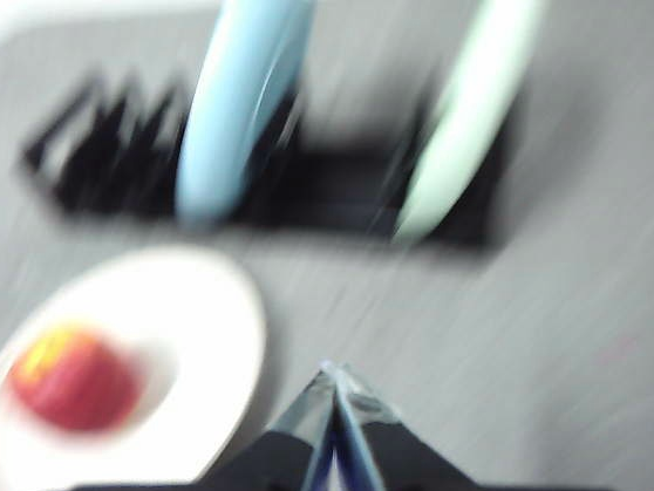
Say the depth of the plate.
Answer: About 0.38 m
Could you tell me the width of the apple?
Answer: About 0.07 m
Tell me the distance from the viewpoint to the rack.
Answer: About 0.47 m
Can you tell how far the apple is from the camera?
Answer: About 0.31 m
